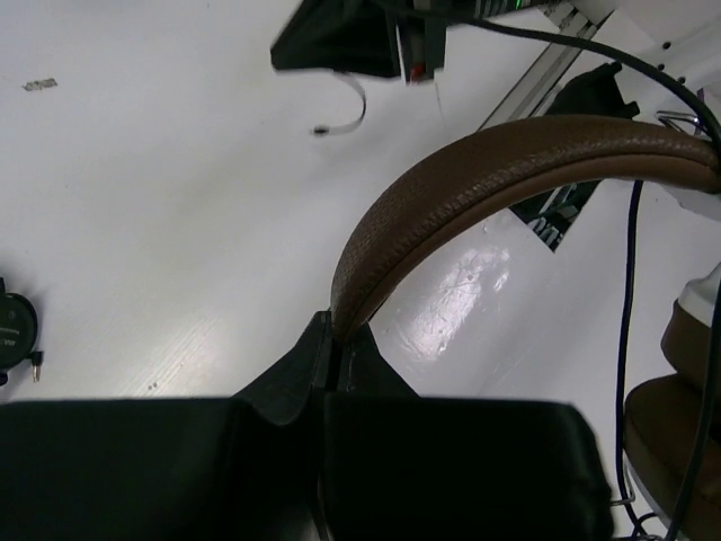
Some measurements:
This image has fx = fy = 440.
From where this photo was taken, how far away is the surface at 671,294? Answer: 58.5 centimetres
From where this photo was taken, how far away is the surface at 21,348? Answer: 39.0 centimetres
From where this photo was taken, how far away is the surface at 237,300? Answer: 46.3 centimetres
